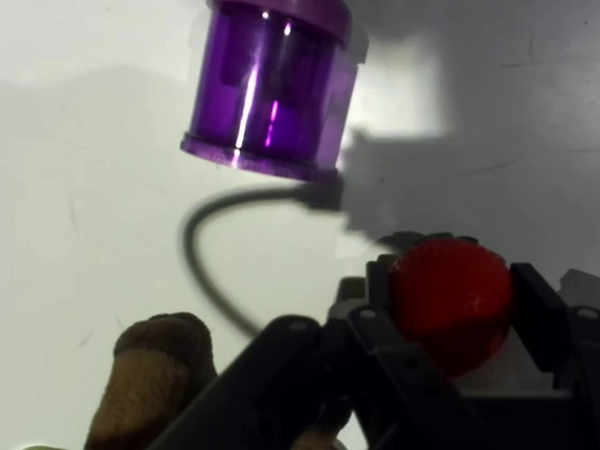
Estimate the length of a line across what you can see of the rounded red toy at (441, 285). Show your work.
Real size ≈ 4.3 cm
Edge pixels: (405, 252), (502, 341)
Size in pixels = √((502 − 405)² + (341 − 252)²) = 132 px
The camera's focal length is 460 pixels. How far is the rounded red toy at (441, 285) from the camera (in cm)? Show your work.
Depth = focal length × real size ÷ size in pixels = 460 × 4.3 ÷ 132 = 15.0 cm
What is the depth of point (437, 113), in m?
0.18
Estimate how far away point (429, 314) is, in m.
0.14
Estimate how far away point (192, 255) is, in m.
0.19
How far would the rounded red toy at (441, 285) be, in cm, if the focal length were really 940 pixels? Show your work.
Depth = focal length × real size ÷ size in pixels = 940 × 4.3 ÷ 132 = 30.6 cm
